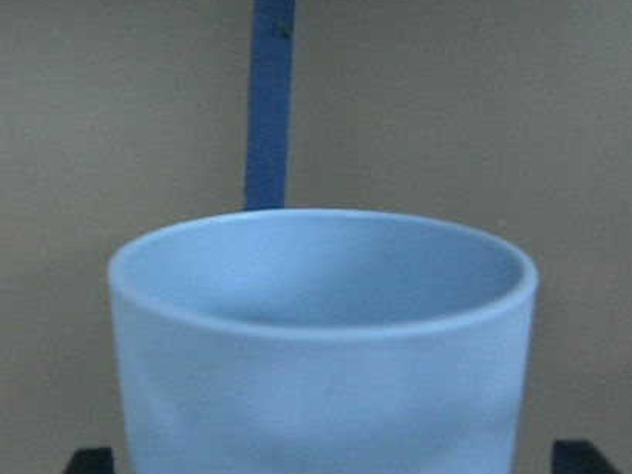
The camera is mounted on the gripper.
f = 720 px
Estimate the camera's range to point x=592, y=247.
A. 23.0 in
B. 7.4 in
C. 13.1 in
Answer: B
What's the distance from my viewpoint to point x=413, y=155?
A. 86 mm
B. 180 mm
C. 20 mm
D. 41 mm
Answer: B
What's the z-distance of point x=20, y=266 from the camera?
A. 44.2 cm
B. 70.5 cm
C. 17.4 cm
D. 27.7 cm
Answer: C
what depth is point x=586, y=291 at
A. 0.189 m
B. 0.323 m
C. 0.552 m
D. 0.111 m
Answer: A
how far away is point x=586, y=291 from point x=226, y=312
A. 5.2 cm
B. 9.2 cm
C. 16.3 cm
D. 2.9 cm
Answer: B
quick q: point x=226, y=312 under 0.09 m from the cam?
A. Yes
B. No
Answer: B
